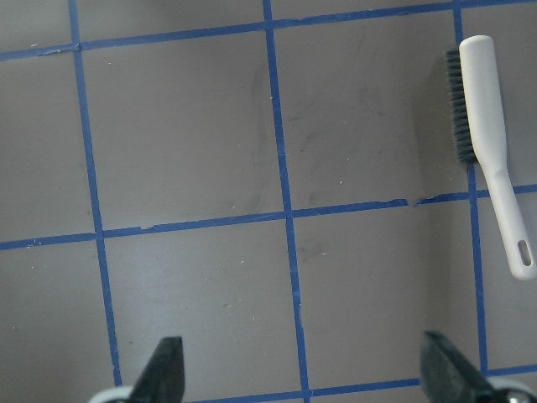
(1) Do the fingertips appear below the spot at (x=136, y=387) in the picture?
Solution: no
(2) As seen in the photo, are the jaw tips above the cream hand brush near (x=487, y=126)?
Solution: no
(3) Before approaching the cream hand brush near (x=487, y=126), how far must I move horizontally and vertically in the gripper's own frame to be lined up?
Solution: right: 22.9cm, up: 11.4cm
